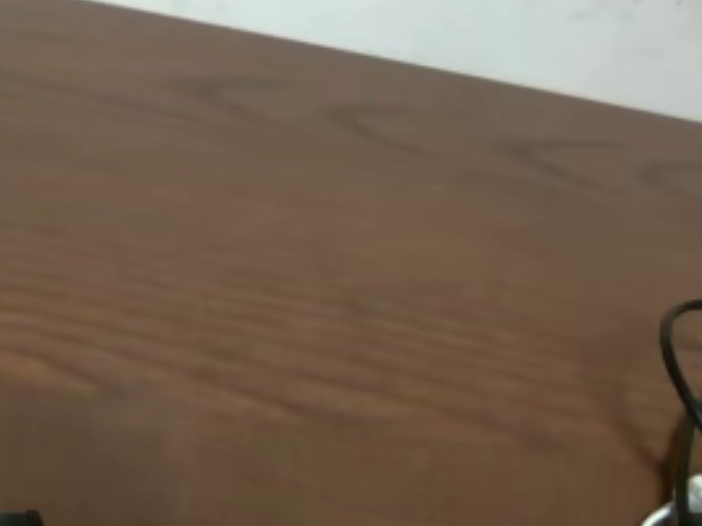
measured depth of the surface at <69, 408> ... 30.0 centimeters
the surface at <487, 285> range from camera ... 41.3 centimeters
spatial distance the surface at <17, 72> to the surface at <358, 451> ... 30.6 centimeters
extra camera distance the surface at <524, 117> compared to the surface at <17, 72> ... 10.3 centimeters
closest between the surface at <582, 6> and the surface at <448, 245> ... The surface at <448, 245>
